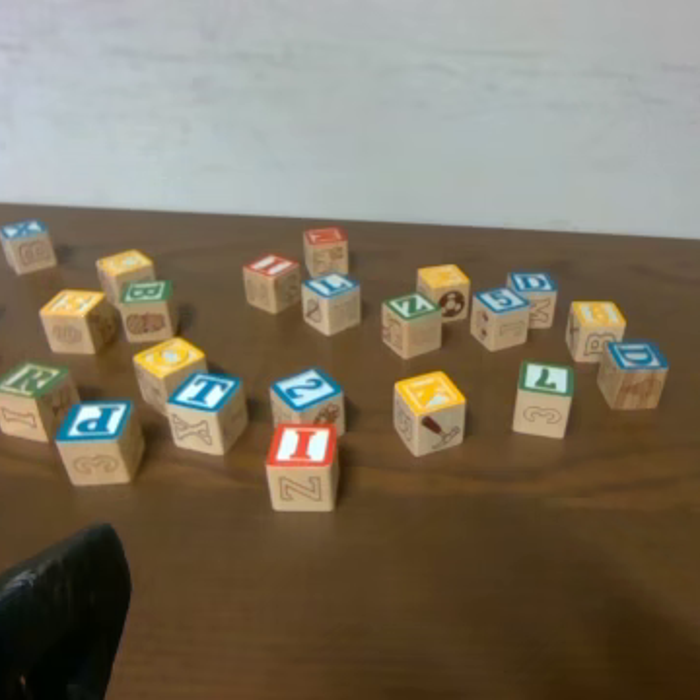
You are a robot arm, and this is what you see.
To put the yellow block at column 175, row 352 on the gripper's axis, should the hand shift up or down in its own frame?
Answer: Down
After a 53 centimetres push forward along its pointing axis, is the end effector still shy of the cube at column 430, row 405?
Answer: No
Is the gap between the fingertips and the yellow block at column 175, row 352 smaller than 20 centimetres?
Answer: No
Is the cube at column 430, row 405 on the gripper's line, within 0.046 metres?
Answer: No
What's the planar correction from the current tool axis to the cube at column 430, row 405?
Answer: 0.4 centimetres left and 9.2 centimetres down
